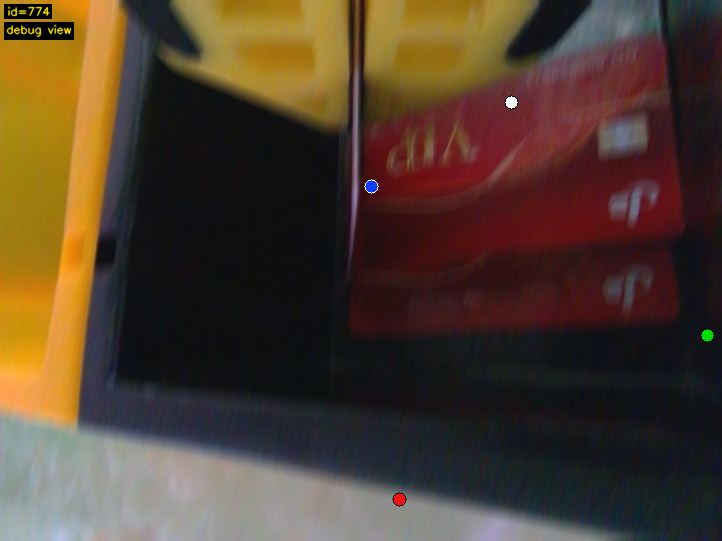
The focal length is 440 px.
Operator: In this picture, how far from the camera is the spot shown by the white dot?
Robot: ~12.7 cm.
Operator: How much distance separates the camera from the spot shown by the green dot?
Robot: ~9.4 cm.
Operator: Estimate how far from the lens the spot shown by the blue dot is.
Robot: ~14.4 cm.
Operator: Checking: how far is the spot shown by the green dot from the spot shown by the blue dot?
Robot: ~9.6 cm.
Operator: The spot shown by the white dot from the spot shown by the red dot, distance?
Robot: ~12.1 cm.
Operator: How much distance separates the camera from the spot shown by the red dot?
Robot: ~13.1 cm.
